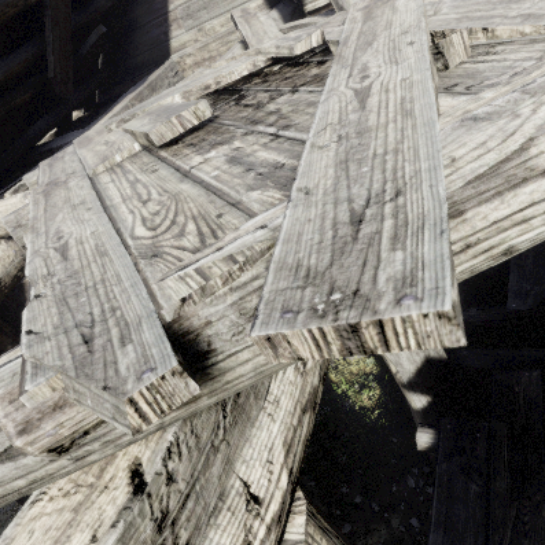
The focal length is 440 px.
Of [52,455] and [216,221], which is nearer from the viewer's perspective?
[52,455]

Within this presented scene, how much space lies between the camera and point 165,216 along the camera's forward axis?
64.4 inches

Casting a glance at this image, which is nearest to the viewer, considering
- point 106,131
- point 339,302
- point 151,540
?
point 339,302

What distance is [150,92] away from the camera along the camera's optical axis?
7047 millimetres

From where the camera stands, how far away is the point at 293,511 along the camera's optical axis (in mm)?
1872

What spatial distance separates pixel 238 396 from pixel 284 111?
1.36 m

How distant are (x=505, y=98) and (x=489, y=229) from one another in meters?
0.34

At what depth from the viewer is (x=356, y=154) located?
4.04 feet

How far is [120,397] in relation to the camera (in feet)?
2.82

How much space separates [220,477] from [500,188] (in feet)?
3.98

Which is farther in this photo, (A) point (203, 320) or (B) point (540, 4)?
(B) point (540, 4)

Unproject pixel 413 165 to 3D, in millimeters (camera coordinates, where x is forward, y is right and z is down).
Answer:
(1086, 329, -249)

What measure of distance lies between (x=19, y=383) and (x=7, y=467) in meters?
0.33

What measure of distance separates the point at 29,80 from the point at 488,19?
6.23 metres

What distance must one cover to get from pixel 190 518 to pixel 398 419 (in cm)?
592

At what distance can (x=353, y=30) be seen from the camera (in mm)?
2245

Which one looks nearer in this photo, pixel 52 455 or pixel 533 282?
pixel 52 455

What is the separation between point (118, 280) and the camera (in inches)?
51.0

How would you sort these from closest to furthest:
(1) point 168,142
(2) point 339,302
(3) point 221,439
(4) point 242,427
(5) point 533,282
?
(2) point 339,302, (3) point 221,439, (4) point 242,427, (1) point 168,142, (5) point 533,282

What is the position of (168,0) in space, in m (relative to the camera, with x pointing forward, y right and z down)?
(7.18, -1.68, -4.29)

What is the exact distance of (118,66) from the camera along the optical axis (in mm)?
8270

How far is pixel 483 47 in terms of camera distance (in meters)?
1.79

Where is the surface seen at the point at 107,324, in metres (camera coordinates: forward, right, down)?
(1.12, -0.43, 0.14)
